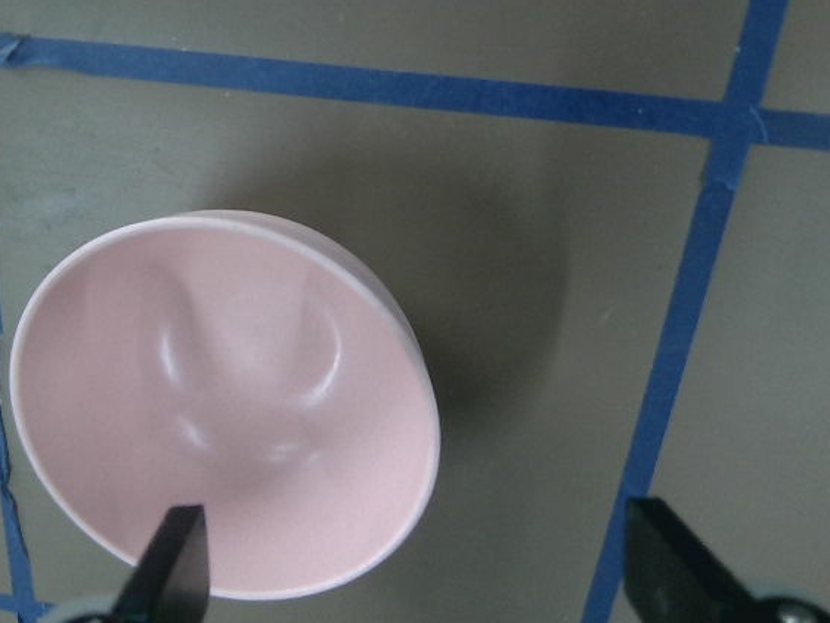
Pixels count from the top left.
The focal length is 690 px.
the bowl @ <214, 358> offset left or right of the fingertips = left 6.3 cm
the bowl @ <214, 358> forward offset from fingertips along the approach axis = 7.7 cm
